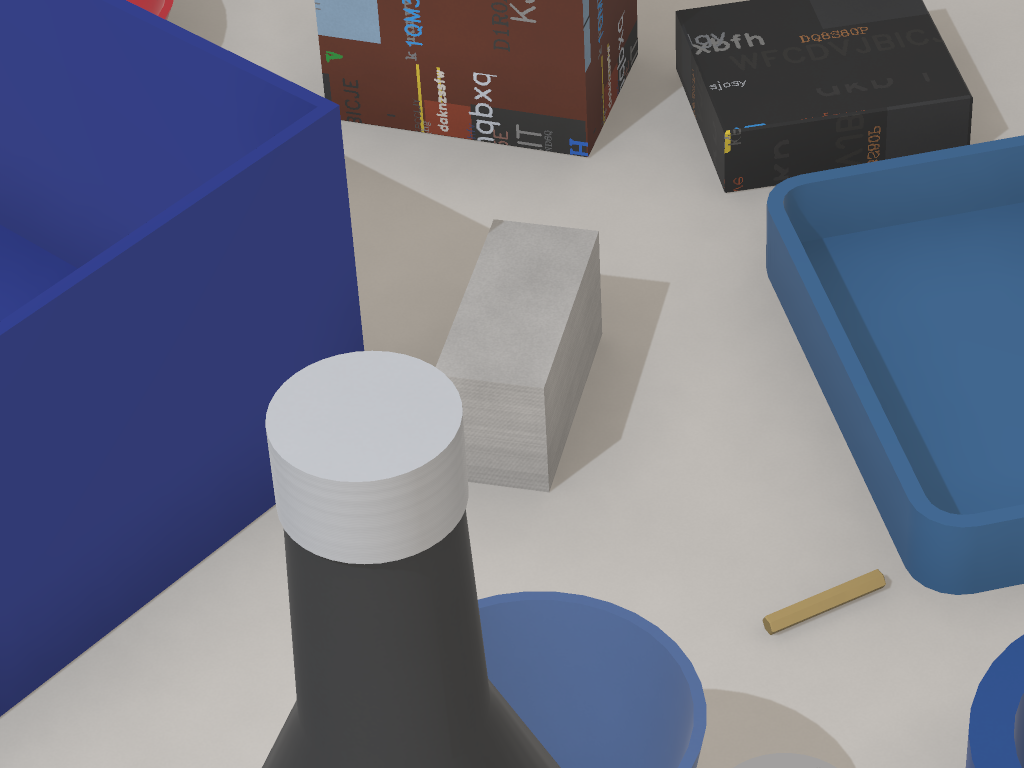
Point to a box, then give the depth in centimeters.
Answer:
(817, 85), 98.7 centimeters

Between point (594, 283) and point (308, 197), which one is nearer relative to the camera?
point (308, 197)

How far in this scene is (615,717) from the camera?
2.467ft

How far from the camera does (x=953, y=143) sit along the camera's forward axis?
99.0 centimetres

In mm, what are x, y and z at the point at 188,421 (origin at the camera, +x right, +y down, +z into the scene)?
(-90, 10, 835)

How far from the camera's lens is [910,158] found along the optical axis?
953 mm

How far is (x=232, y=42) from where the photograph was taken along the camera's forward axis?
1.066 metres

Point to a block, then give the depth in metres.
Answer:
[524,349], 0.869 metres

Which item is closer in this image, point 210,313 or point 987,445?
point 210,313

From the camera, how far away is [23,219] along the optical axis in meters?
0.975

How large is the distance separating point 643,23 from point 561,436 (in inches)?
8.91

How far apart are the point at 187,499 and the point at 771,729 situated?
177 mm

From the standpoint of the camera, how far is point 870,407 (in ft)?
2.837

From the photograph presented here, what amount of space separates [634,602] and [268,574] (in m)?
0.106

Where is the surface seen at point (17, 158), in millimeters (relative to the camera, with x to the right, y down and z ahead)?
(-157, -72, 956)

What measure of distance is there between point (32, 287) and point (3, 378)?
0.648 feet

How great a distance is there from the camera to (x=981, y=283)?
941 mm

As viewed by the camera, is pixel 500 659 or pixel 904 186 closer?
pixel 500 659

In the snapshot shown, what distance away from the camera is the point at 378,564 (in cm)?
45.8
